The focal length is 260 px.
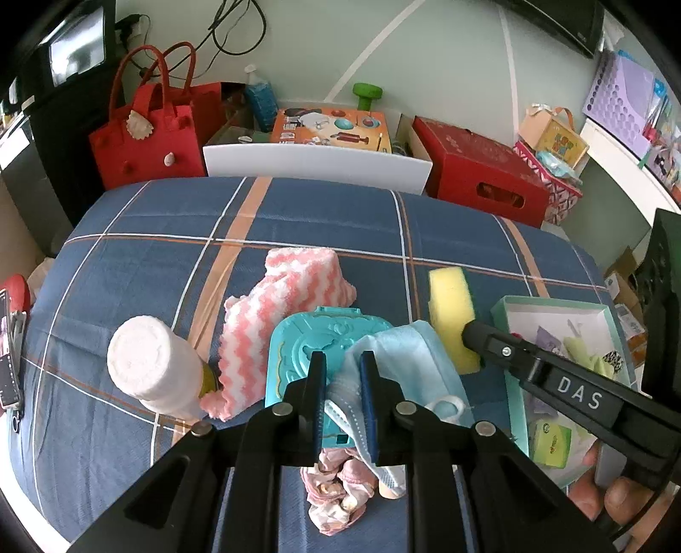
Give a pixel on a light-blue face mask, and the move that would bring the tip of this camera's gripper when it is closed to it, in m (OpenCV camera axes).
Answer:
(407,357), offset (0.034, -0.003, -0.006)

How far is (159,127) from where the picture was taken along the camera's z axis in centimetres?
32.3

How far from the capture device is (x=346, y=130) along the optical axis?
44.3cm

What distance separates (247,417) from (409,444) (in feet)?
0.56

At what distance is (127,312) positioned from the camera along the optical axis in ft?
0.70

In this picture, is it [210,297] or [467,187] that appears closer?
[210,297]

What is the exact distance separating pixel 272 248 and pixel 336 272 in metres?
0.11

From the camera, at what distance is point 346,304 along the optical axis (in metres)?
0.24

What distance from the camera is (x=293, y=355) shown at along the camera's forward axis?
14.0 cm

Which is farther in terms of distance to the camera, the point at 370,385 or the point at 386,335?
the point at 386,335

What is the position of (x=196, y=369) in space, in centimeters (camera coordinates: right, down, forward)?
(-9.5, 5.0, 15.0)

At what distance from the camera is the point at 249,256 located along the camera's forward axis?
0.913ft

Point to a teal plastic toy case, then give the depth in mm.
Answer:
(306, 340), 145 mm

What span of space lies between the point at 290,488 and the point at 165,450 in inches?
4.42

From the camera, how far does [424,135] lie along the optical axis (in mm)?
516

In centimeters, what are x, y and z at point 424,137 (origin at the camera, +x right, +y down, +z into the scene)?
(20.0, -36.7, 51.5)

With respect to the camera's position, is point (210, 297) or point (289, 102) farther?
point (289, 102)

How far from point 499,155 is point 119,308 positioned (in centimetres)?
79.7

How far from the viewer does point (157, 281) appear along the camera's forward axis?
0.24 metres
